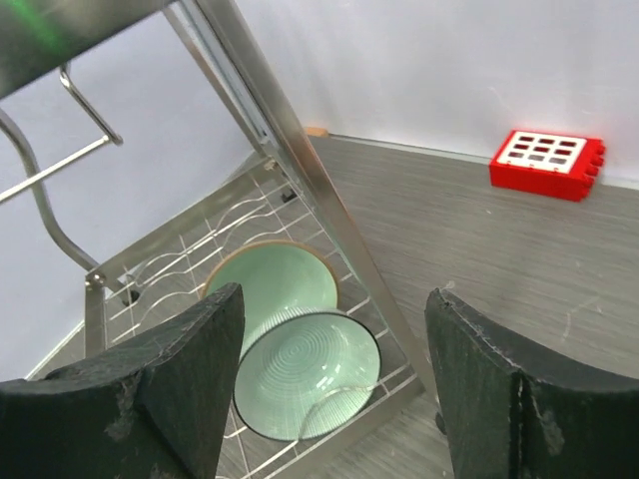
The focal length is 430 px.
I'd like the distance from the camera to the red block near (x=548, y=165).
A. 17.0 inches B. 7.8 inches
A
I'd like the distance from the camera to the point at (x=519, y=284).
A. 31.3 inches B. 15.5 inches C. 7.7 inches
B
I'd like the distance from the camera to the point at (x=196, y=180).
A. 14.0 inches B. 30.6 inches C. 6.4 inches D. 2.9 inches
B
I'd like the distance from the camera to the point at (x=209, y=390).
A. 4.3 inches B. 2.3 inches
A
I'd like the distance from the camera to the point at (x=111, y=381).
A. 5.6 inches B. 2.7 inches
B
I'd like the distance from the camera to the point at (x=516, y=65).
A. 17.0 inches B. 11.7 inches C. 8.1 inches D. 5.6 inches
A
